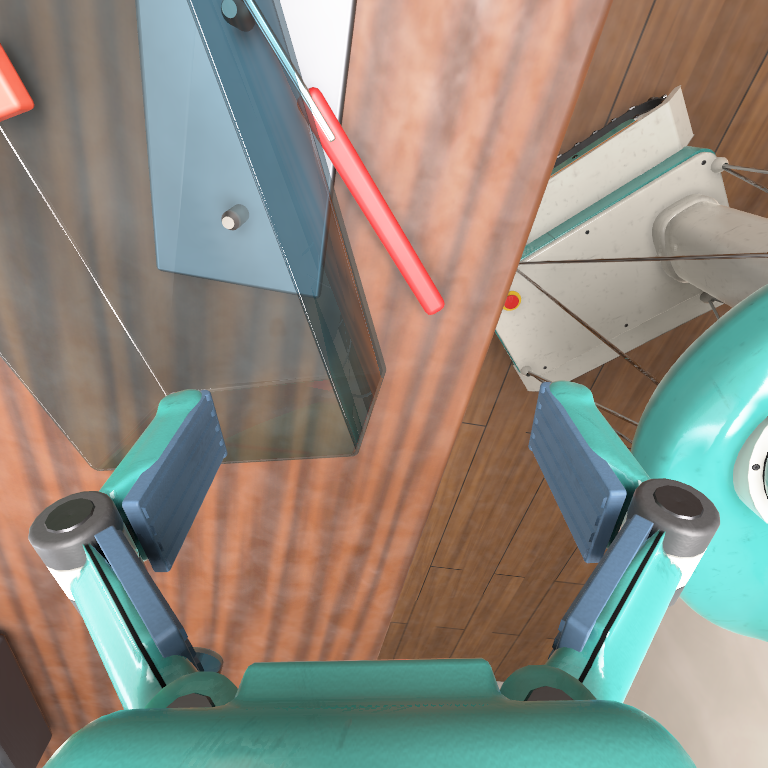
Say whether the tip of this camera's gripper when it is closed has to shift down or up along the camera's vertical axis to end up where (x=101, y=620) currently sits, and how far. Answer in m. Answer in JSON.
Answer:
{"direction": "down", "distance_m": 0.032}

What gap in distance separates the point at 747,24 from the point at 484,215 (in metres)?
1.02

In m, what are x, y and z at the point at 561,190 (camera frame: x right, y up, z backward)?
(0.378, 0.412, -0.941)

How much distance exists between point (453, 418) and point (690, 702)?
211.4 cm

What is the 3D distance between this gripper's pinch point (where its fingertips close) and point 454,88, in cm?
33.8

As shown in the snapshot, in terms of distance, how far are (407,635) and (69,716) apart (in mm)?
1523

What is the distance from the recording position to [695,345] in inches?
16.01

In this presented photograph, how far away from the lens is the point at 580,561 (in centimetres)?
185.3

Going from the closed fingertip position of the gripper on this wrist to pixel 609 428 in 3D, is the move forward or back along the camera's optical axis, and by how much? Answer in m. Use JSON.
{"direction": "back", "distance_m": 0.025}

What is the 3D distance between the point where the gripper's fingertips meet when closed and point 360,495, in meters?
0.49

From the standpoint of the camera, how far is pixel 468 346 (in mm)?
481

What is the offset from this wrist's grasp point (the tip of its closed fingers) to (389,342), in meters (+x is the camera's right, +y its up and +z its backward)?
(0.008, 0.055, -0.342)

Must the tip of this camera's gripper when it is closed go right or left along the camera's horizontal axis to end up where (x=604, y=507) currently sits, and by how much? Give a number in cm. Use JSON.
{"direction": "right", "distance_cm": 5.0}

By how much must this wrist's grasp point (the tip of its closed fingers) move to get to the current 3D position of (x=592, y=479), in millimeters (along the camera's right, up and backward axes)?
(49, -11, 38)

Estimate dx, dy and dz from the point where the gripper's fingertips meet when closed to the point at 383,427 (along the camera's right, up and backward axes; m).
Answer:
(0.002, -0.043, -0.404)

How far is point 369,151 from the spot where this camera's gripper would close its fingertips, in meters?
0.32

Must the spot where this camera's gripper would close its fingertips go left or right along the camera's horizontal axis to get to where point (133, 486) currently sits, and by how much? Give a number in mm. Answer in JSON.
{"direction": "left", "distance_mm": 53}

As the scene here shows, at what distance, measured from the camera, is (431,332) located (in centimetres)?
47.2

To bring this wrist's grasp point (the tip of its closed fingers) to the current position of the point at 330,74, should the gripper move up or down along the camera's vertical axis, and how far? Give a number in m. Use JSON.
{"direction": "up", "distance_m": 0.252}

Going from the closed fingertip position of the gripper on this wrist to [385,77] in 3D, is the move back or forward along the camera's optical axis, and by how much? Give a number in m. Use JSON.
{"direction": "forward", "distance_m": 0.217}
